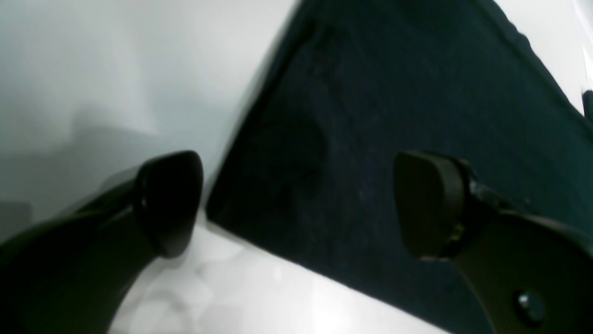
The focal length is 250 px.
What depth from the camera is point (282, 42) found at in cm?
15.4

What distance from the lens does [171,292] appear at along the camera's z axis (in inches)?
4.32

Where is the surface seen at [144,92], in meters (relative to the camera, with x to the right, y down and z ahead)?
(-0.075, -0.037, 0.120)

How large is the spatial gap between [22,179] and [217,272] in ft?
0.287

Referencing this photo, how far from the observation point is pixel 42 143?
0.336 ft

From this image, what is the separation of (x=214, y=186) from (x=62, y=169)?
0.200 ft

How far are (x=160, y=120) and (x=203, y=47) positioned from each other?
0.046 meters

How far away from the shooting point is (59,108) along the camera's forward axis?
10.6 centimetres

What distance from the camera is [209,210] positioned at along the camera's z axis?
0.405 feet

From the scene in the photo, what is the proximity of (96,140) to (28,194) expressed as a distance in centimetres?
3.2

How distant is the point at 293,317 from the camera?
0.422ft

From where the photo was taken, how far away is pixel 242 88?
138mm

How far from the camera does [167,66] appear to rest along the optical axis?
12.5cm

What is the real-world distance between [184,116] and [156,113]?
12 millimetres

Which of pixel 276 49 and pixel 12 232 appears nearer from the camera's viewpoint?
pixel 12 232

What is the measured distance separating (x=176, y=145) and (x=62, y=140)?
0.144ft

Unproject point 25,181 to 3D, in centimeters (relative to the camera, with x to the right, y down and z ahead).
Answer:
(-11.1, 0.5, 9.9)

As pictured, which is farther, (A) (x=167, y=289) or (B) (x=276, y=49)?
(B) (x=276, y=49)

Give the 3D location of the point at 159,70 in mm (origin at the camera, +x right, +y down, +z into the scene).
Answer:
(-70, -49, 124)

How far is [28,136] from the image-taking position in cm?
10.1
